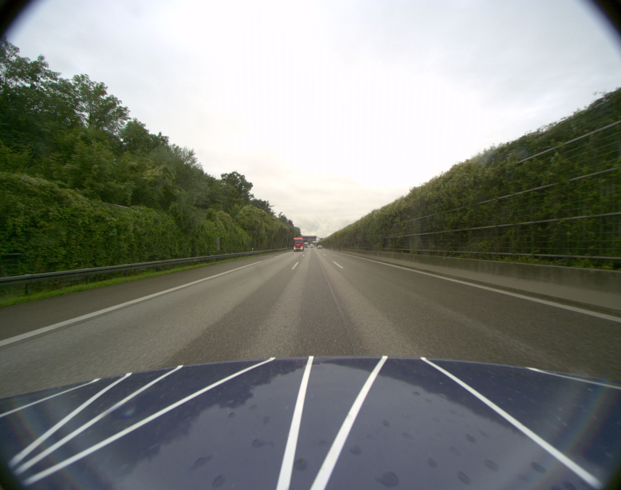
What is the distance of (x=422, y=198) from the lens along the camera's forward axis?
12.6 metres

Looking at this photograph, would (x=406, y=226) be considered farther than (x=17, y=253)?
Yes

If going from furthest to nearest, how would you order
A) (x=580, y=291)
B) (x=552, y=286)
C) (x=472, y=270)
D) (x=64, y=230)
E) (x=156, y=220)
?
(x=156, y=220)
(x=64, y=230)
(x=472, y=270)
(x=552, y=286)
(x=580, y=291)

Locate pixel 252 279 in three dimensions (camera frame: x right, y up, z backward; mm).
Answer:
(-2981, -1626, -11019)

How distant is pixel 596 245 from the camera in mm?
5177

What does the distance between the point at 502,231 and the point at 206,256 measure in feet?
77.6

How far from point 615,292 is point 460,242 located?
5.73 m

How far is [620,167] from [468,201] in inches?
167

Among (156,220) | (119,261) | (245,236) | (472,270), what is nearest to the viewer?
(472,270)

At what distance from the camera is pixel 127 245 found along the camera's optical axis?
13.3 m

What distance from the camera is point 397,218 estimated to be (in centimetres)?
1719

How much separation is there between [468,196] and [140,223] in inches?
714

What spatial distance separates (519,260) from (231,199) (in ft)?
149

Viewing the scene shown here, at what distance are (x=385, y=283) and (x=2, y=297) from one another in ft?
48.4

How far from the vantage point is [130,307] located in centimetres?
634

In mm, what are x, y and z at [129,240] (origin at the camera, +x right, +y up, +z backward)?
(-11205, 404, -13442)

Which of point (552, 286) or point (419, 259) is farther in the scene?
point (419, 259)

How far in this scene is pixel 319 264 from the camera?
1880 centimetres

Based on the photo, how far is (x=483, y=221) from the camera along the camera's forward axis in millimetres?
8610

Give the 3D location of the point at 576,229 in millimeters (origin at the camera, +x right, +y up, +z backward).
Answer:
(6883, 474, -5666)

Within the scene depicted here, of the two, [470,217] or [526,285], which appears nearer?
[526,285]

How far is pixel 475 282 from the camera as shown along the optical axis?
26.1 ft

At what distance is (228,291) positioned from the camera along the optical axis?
831 cm
